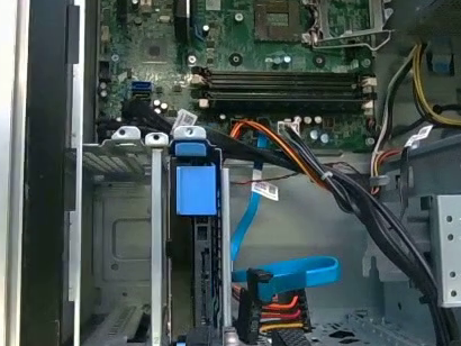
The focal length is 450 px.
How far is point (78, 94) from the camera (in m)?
0.230
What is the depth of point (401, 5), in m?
0.363
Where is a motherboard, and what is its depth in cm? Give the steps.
Location: (237, 5)
Edge pixels: (100, 26), (380, 26)
Size in pixels = 380 - 100 = 280 px
Real size ≈ 24.1 cm
Depth = focal length × real size / size in pixels = 450 × 24.1 / 280 = 38.7 cm
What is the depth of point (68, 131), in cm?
22.4
